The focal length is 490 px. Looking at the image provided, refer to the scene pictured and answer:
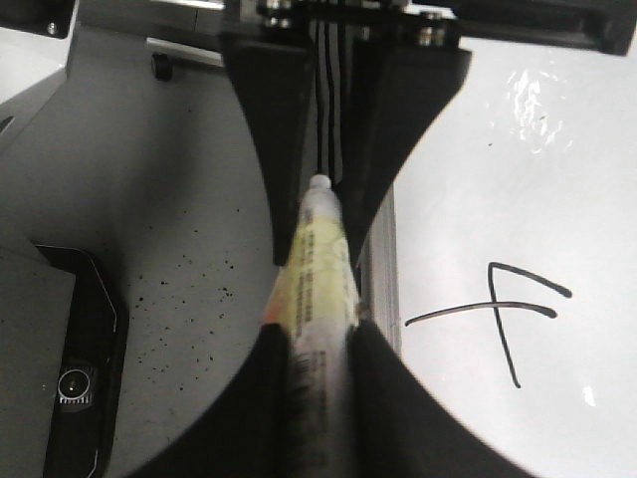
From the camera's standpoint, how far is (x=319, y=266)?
125mm

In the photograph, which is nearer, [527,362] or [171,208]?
[527,362]

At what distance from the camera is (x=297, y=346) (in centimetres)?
10.6

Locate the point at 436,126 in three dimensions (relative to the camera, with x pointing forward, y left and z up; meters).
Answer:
(0.347, -0.081, 0.072)

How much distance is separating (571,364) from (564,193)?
0.10 m

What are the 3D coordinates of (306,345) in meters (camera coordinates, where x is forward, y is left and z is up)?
(0.105, 0.004, -0.025)

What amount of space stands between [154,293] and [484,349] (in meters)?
0.92

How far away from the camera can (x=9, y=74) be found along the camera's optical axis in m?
0.41

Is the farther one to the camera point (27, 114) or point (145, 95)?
point (145, 95)

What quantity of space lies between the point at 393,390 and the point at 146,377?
1.04 metres

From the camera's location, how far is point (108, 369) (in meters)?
0.91

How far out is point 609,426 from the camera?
9.63 inches

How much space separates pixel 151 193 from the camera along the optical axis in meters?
1.16

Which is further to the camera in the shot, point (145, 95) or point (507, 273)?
point (145, 95)

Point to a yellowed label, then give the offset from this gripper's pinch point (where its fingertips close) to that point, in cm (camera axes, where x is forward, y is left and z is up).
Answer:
(316, 290), offset (0.0, 0.2, 1.7)

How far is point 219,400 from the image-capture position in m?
0.08

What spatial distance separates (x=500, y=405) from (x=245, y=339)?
88.6cm

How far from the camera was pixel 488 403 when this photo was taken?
0.912 feet
